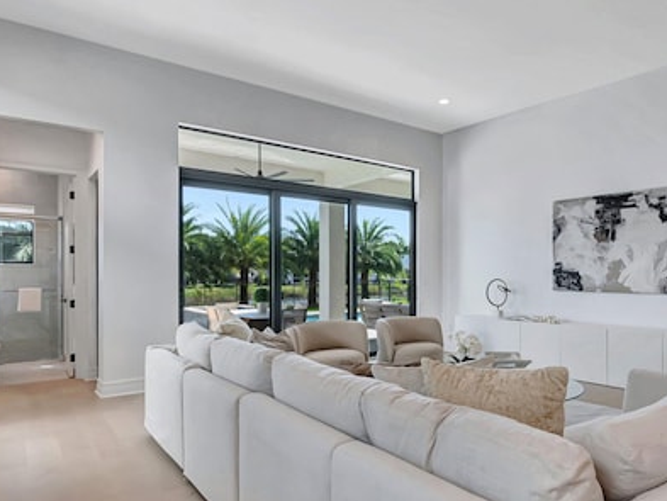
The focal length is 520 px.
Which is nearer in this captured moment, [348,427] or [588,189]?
[348,427]

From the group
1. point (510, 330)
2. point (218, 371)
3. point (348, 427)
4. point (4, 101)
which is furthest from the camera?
point (510, 330)

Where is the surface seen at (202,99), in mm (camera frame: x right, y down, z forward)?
(-1258, -1495, 5547)

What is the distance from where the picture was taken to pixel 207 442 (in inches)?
102

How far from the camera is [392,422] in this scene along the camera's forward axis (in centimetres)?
152

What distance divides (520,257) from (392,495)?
5.30 metres

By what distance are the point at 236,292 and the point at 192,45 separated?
2460 millimetres

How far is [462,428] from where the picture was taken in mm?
1303

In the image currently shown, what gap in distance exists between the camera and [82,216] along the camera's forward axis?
623cm

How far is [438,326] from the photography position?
17.3ft

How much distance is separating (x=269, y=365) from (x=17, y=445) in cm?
237

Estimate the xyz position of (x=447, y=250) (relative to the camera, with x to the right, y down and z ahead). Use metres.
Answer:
(1.64, 0.01, 7.22)

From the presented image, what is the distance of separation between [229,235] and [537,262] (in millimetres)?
3537

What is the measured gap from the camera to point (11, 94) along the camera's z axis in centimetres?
476

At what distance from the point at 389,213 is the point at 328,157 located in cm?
118

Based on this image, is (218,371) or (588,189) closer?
(218,371)

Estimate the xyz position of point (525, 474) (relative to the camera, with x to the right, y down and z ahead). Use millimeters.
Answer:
(432, 506, 1089)

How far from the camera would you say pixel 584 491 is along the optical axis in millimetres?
1040

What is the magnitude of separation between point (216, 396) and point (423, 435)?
4.52 ft

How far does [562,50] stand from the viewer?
446 cm

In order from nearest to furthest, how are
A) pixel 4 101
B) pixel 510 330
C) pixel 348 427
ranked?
pixel 348 427
pixel 4 101
pixel 510 330

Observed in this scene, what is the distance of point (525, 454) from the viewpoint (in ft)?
3.66

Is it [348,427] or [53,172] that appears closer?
[348,427]
